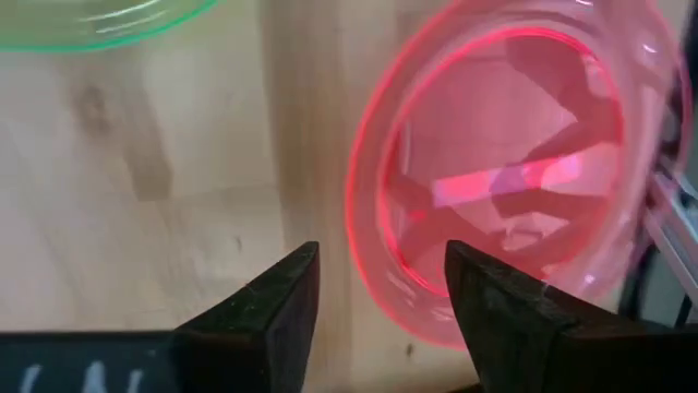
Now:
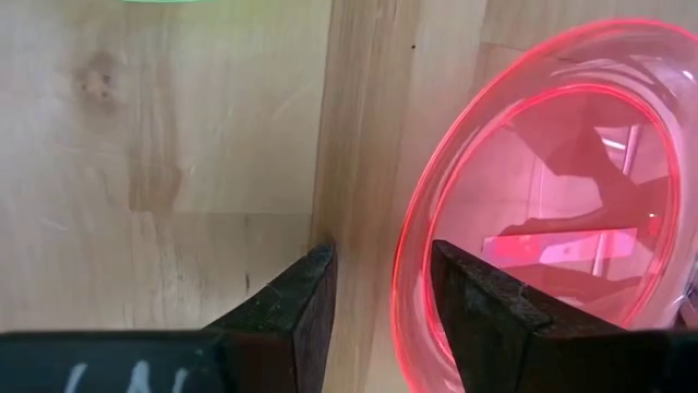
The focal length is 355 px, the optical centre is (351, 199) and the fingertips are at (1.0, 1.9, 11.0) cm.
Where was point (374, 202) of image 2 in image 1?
[328, 163]
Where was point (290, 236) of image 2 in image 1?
[262, 201]
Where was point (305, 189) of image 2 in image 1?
[266, 164]
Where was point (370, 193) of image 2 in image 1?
[322, 157]
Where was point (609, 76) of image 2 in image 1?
[521, 19]
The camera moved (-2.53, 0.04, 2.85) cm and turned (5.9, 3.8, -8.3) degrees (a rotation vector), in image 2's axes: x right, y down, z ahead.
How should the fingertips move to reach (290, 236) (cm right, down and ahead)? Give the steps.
Match in image 1: (262, 201)
Lens distortion: small
With the camera's turn undone = (262, 201) rotated by (-5.9, -3.8, 8.3) degrees = (234, 223)
Disparity in x = 234 - 290 = -56 px
Pixels from centre = 234 - 351 = -117 px
Depth = (focal length · move right - pixels from centre · move ahead) / disparity = (355 · (-2.53) - (-117) · 2.85) / (-56) = (-898.15 - (-333.45)) / (-56) = -564.7 / (-56) = 10.1 cm
Right of the camera = (x - centre x) · depth / focal length = (290 - 351) · 10.1 / 355 = -1.7 cm
Down from the camera = (y - centre y) · depth / focal length = (236 - 199) · 10.1 / 355 = 1.1 cm
Offset = (right, down, depth) - fingertips = (-1.7, 1.1, 10.1) - (1.0, 1.9, 11.0) = (-2.7, -0.8, -0.9) cm
Between the fingers? maybe
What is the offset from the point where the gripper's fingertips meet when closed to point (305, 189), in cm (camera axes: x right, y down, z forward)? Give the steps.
Match in image 1: (266, 164)
Lens distortion: small
With the camera's turn undone = (266, 164) rotated by (-5.9, -3.8, 8.3) degrees = (245, 187)
Disparity in x = 245 - 305 = -60 px
Pixels from centre = 245 - 351 = -106 px
Depth = (focal length · move right - pixels from centre · move ahead) / disparity = (355 · (-2.53) - (-106) · 2.85) / (-60) = (-898.15 - (-302.1)) / (-60) = -596.05 / (-60) = 9.9 cm
Right of the camera = (x - centre x) · depth / focal length = (305 - 351) · 9.9 / 355 = -1.3 cm
Down from the camera = (y - centre y) · depth / focal length = (189 - 199) · 9.9 / 355 = -0.3 cm
Offset = (right, down, depth) - fingertips = (-1.3, -0.3, 9.9) - (1.0, 1.9, 11.0) = (-2.3, -2.2, -1.1) cm
Between the fingers? no
